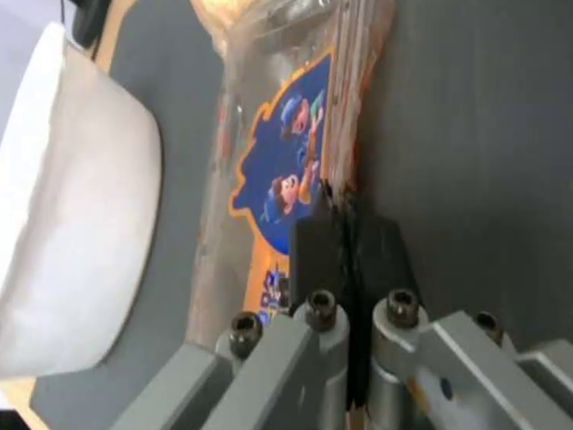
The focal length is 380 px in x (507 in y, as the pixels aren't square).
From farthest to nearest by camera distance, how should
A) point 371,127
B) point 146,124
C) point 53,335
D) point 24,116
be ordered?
point 24,116
point 146,124
point 53,335
point 371,127

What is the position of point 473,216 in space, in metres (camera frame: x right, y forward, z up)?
(0.067, 0.131, 0.000)

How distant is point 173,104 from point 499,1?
10.59 inches

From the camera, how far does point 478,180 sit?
13.2 centimetres

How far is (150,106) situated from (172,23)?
6.7 centimetres

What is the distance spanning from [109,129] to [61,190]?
0.054 meters

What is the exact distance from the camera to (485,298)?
122mm

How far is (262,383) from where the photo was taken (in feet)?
0.230

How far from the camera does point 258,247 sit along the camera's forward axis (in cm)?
17.4

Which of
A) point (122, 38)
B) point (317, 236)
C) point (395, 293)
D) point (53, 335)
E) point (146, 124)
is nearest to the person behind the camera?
point (395, 293)

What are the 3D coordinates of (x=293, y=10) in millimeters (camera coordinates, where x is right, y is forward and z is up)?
(4, 185, 76)

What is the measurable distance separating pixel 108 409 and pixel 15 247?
5.22 inches

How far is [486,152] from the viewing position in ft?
0.434

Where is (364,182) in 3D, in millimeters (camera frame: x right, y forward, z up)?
(36, 170, 11)

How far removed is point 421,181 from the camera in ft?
0.489

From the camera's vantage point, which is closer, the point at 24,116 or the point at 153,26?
the point at 24,116

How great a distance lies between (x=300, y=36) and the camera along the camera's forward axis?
7.07 inches

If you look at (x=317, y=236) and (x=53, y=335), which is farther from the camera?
(x=53, y=335)

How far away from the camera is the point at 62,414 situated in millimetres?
376

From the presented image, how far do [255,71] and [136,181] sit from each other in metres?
0.135

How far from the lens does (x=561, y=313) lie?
0.350 feet

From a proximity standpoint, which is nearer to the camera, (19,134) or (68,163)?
(68,163)

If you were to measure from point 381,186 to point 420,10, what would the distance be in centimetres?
6.3
